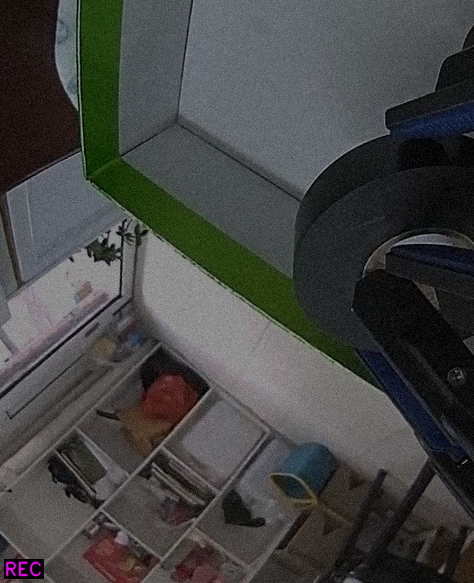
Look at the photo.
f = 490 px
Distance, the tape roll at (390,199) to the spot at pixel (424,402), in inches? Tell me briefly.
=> Just about 2.0 inches.
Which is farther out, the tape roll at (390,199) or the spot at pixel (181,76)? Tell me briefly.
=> the spot at pixel (181,76)
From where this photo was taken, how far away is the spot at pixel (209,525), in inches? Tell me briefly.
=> Close to 75.6 inches.
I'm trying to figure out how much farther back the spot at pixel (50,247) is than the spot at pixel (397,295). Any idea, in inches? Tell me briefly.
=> 25.0 inches behind.
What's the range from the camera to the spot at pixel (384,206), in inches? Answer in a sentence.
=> The spot at pixel (384,206) sits about 4.6 inches away.
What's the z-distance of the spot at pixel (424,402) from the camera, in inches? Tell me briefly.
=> Close to 4.4 inches.
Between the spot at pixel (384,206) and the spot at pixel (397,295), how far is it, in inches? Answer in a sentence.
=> I get 1.0 inches.
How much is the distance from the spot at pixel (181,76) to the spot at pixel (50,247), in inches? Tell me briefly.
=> About 23.4 inches, straight-line.
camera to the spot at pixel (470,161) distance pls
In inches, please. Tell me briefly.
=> 4.2 inches or so.
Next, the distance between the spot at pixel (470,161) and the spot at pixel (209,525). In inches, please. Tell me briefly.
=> roughly 82.6 inches
